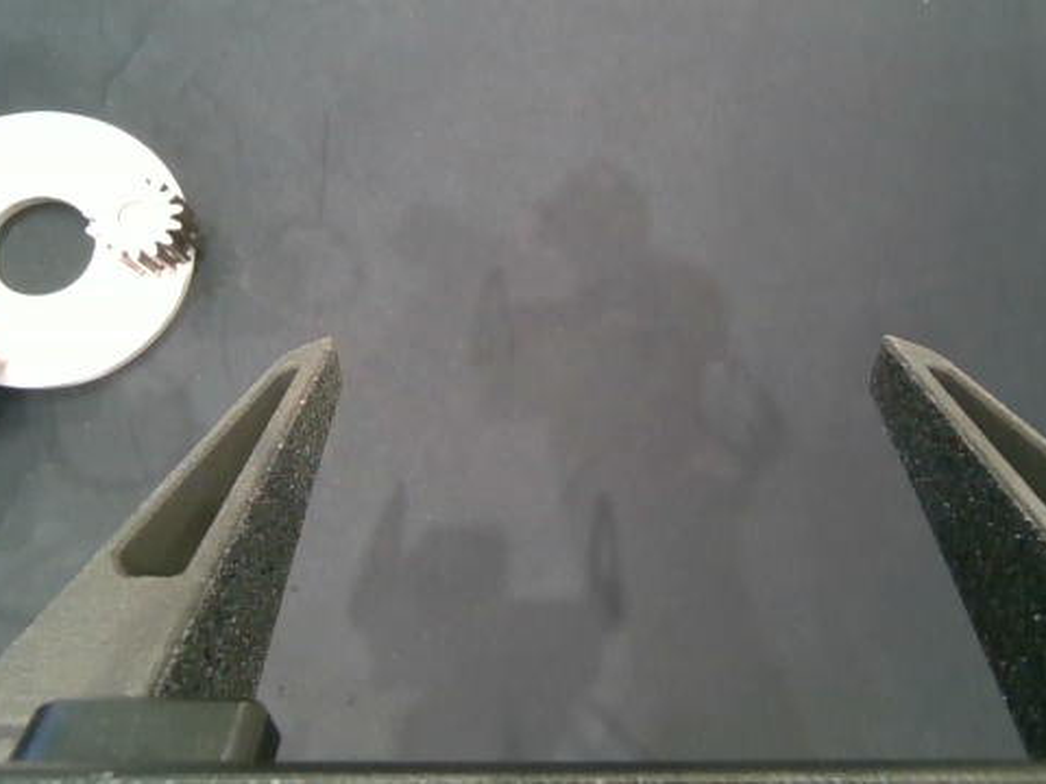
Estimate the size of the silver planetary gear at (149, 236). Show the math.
Real size ≈ 3.9 cm
Endpoints: (121, 261), (185, 205)
Size in pixels = √((185 - 121)² + (261 - 205)²) = 85 px
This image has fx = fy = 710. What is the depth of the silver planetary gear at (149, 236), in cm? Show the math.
Depth = focal length × real size / size in pixels = 710 × 3.9 / 85 = 32.6 cm
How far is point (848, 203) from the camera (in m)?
0.40
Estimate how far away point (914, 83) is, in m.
0.42
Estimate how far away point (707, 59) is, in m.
0.41
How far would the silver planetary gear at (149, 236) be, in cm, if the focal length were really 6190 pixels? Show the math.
Depth = focal length × real size / size in pixels = 6190 × 3.9 / 85 = 284.0 cm
